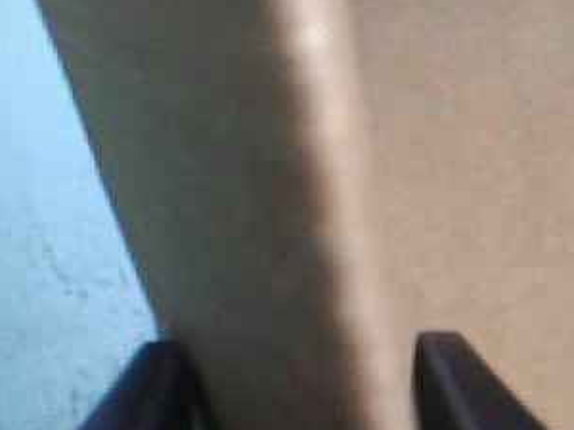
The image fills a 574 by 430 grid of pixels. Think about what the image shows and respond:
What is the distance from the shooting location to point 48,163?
469mm

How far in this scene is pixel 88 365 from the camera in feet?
1.397

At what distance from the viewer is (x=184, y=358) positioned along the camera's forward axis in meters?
0.113

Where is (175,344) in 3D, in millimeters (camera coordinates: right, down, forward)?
(-13, 16, 115)

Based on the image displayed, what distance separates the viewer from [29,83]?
48.7 cm

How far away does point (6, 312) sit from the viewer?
43.3 cm

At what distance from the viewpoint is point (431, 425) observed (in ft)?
0.339

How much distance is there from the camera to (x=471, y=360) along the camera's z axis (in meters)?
0.108

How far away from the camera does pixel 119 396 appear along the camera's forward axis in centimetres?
10.1

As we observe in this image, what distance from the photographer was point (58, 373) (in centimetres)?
42.3
